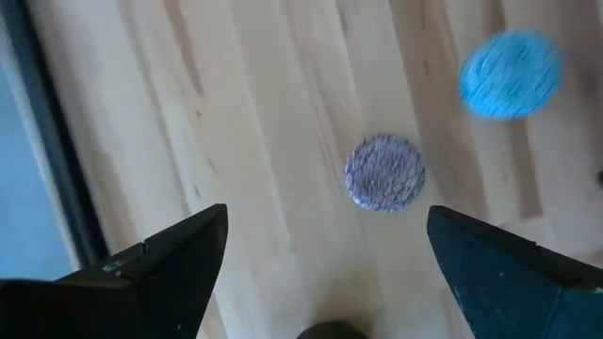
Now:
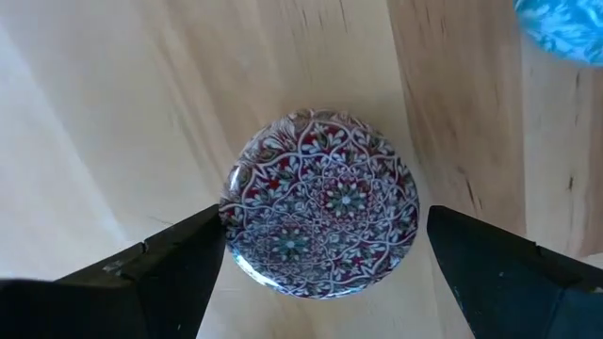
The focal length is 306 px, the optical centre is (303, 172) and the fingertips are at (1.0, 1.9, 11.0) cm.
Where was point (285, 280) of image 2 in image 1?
[369, 199]
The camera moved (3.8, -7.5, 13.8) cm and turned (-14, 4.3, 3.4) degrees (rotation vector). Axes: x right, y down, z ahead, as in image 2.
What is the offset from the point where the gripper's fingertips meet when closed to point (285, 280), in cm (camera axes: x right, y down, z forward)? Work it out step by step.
Match in image 1: (369, 199)
Lens distortion: small
Corrected for the turn = (369, 199) rotated by (14, -4.3, -3.4) degrees = (345, 121)
Disparity in y = 121 - 280 = -159 px
Pixels from centre = 121 - 172 = -51 px
Depth = (focal length * move down - pixels from centre * move ahead) / disparity = (306 * (-7.5) - (-51) * 13.8) / (-159) = (-2295 - (-703.8)) / (-159) = -1591.2 / (-159) = 10.0 cm
Right of the camera = (x - centre x) * depth / focal length = (285 - 303) * 10.0 / 306 = -0.6 cm
Down from the camera = (y - centre y) * depth / focal length = (280 - 172) * 10.0 / 306 = 3.5 cm
From the fingertips = (right, down, depth) - fingertips = (-0.6, 3.5, 10.0) - (1.0, 1.9, 11.0) = (-1.6, 1.6, -1.0) cm
Would closing now pinch that exact spot? maybe
